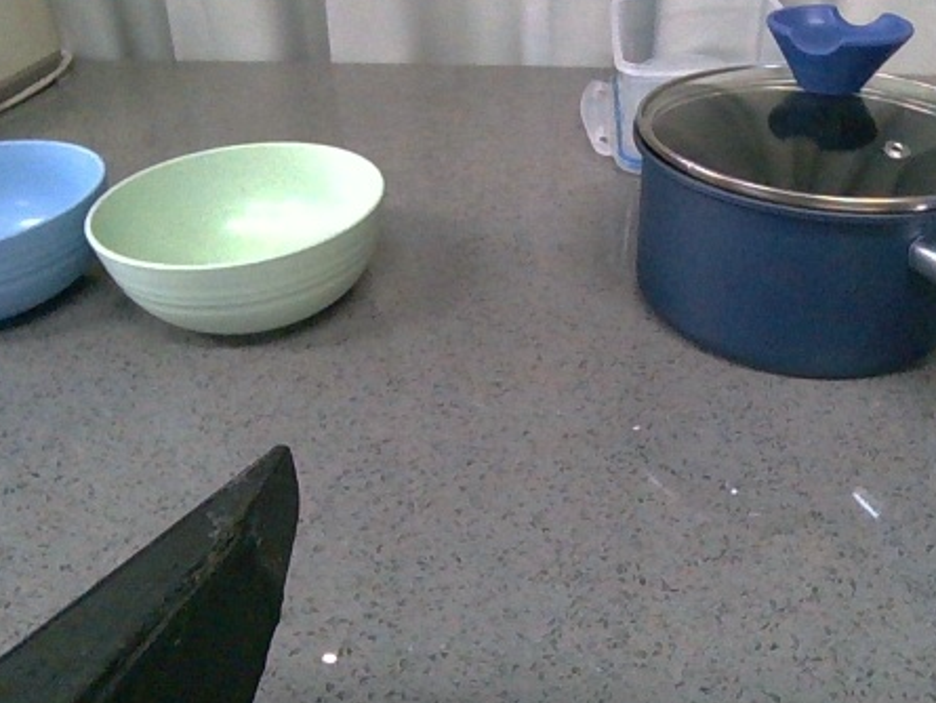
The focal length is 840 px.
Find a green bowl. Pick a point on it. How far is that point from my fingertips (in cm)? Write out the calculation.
Where the fingertips would meet: at (620, 469), depth ≈ 10.0 cm
Green bowl: at (238, 238), depth ≈ 45.4 cm
Ahead = object depth − fingertip depth = 45.4 − 10.0 = 35.4 cm
Right of the fingertips ≈ -17.9 cm
Down from the fingertips ≈ -4.5 cm
Straight-line distance = √(ahead² + right² + down²) = √(35.4² + (-17.9)² + (-4.5)²) = 39.9 cm
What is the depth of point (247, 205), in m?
0.459
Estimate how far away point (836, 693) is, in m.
0.243
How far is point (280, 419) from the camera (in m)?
0.347
